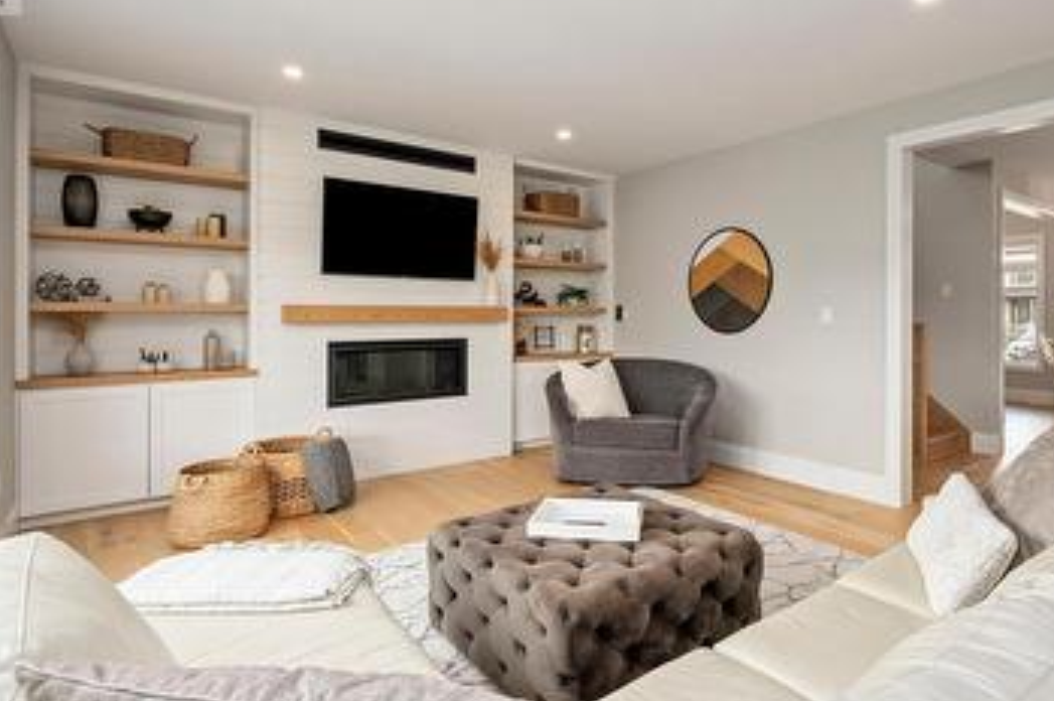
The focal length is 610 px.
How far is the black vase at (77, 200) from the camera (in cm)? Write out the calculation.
Edge pixels: (79, 173), (79, 228)
Actual span ≈ 30.3 cm
Span in pixels = 228 - 173 = 55 px
Depth = focal length · actual span / span in pixels = 610 · 30.3 / 55 = 336.1 cm
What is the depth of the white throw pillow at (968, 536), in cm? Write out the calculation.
Edge pixels: (922, 501), (992, 588)
Actual span ≈ 29.6 cm
Span in pixels = √((992 - 922)² + (588 - 501)²) = 112 px
Depth = focal length · actual span / span in pixels = 610 · 29.6 / 112 = 161.2 cm
